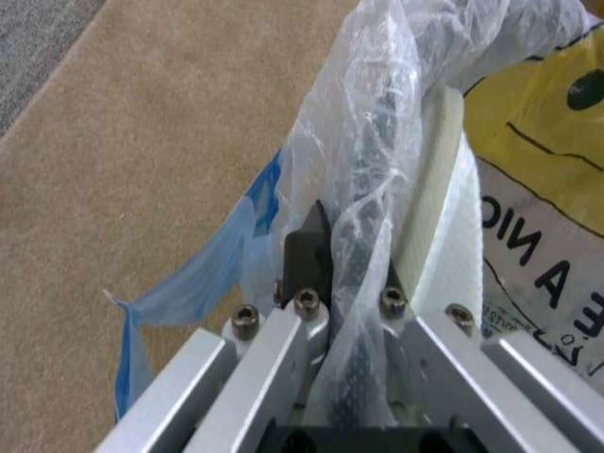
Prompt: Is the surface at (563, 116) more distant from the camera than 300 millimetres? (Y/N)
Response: N.

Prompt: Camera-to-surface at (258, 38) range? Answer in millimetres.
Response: 550

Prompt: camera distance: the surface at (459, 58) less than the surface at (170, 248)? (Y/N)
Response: Y.

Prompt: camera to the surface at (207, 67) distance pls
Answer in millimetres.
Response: 498

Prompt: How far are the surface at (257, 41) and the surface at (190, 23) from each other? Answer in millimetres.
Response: 113

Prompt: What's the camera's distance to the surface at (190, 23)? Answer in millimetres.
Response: 519

